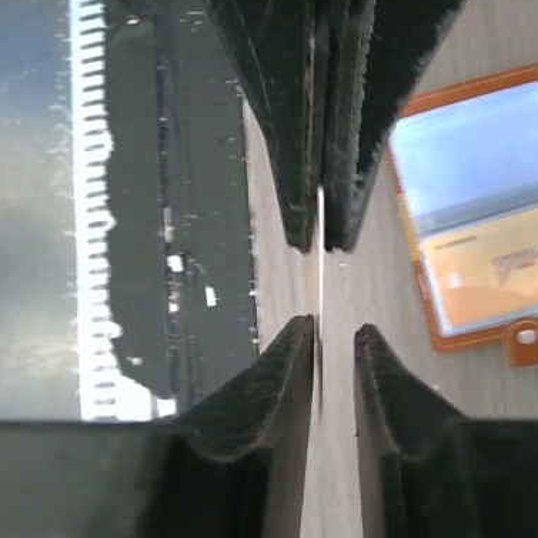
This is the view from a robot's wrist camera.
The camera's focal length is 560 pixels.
Input: Range to the tan credit card at pixel (513, 264)? Measure in mm.
Output: Depth: 323 mm.
Input: how much do we shift the wrist sideways to center the fingers on the tan credit card at pixel (513, 264)
Measure in mm.
Output: I'd say 101 mm to the right.
